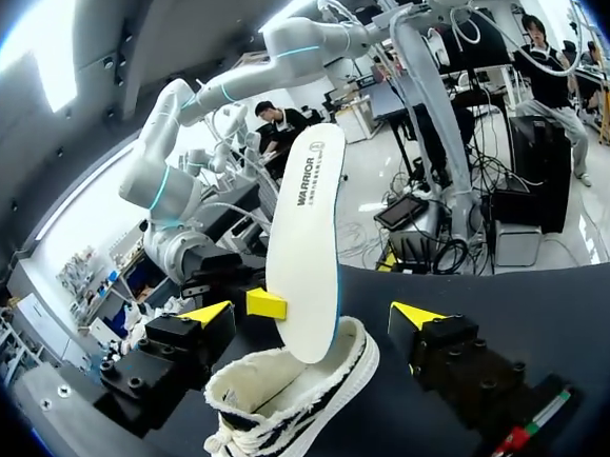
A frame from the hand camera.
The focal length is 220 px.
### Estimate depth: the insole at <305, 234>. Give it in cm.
I'd say 20.4 cm.

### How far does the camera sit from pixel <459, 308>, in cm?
Looks like 20.5 cm.

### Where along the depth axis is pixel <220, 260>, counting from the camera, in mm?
Depth: 279 mm.

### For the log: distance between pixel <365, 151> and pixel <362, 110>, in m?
It comes to 0.979 m.

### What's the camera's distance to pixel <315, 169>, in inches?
Depth: 8.4 in.

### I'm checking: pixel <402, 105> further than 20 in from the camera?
Yes.

